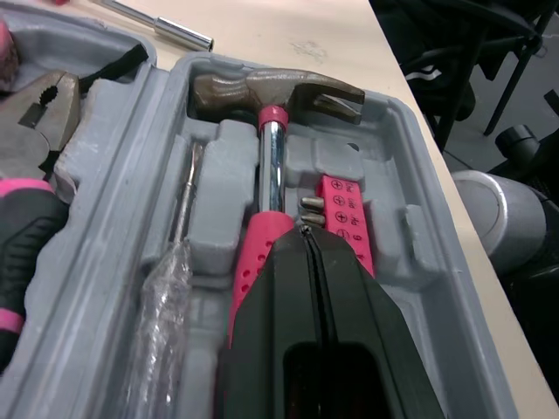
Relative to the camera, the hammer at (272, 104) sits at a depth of 6in.
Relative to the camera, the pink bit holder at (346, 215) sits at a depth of 5in.
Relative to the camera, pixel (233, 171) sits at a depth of 5in.
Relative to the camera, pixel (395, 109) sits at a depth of 6in.
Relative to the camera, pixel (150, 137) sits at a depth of 5in.
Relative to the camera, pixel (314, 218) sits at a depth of 5in.
